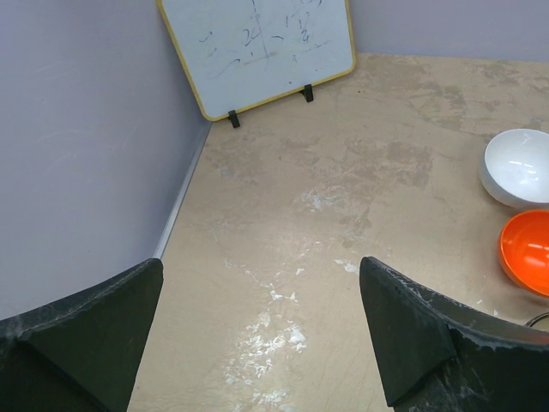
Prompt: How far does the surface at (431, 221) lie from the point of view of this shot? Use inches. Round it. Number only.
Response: 19

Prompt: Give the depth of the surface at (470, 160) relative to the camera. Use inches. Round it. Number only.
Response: 21

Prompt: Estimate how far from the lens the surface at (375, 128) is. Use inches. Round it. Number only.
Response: 23

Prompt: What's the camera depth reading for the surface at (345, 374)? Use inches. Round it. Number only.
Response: 17

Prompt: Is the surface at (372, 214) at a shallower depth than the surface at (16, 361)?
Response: no

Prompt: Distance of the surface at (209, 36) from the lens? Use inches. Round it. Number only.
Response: 21

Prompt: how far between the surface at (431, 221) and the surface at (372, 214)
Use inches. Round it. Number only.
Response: 3

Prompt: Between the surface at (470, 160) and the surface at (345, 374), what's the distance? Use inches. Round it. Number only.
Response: 15

